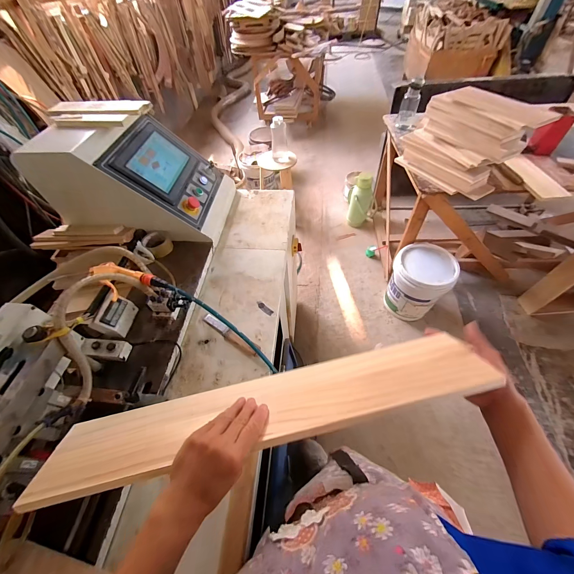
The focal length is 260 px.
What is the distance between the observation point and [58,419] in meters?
0.46

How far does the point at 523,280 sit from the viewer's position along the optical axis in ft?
5.18

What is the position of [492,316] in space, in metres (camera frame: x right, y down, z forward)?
(1.231, 0.178, 1.549)

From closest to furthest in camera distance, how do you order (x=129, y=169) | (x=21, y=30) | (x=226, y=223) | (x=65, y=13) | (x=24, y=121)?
(x=129, y=169) < (x=226, y=223) < (x=24, y=121) < (x=21, y=30) < (x=65, y=13)

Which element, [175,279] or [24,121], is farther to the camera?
[24,121]

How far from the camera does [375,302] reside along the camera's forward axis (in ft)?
5.23

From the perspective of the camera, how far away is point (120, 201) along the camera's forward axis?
41.13 inches

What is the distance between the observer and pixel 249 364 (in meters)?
0.63

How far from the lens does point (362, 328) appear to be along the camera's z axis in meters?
1.52

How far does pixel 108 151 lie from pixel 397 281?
1.31 m

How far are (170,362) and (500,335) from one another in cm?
178.8

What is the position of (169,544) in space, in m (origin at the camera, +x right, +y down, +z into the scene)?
(-0.125, 0.274, 0.274)

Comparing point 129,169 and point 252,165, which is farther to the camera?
point 252,165

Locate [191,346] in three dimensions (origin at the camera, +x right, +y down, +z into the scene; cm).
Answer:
(-24.7, 15.6, 67.0)

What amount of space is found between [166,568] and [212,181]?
96.5cm

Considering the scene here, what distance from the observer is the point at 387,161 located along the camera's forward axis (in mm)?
1590

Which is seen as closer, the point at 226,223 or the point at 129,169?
the point at 129,169

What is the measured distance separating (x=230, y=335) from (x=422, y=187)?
1029mm

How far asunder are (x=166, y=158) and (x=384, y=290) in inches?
53.12

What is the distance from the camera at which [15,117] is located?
1.06 metres

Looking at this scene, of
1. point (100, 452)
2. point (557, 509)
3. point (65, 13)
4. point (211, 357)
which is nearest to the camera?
point (557, 509)

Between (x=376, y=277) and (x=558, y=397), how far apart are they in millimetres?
1067

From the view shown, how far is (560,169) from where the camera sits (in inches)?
43.41
